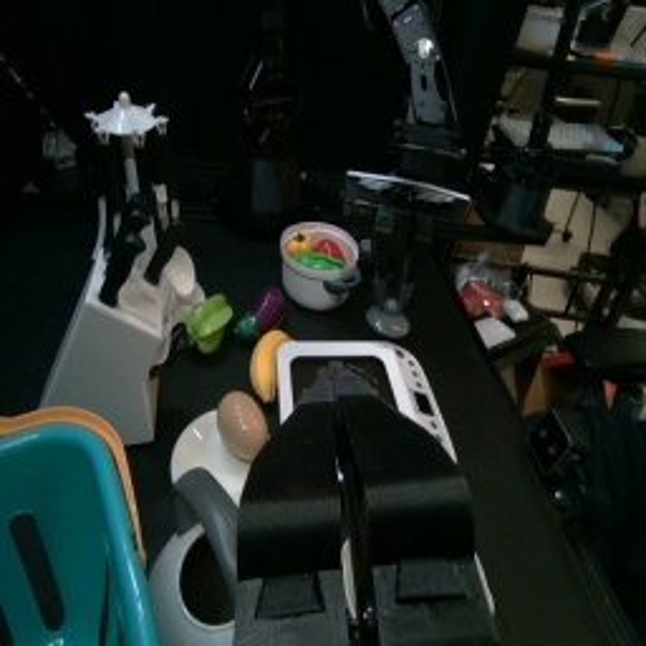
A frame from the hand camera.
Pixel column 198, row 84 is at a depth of 79 centimetres.
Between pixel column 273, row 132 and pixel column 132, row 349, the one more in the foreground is pixel column 132, row 349.
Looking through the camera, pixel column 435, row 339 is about 58 centimetres away.
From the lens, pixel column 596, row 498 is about 39 centimetres away.
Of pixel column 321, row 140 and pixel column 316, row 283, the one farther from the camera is pixel column 321, row 140.
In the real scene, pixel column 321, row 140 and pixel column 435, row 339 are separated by 47 centimetres, point to point.
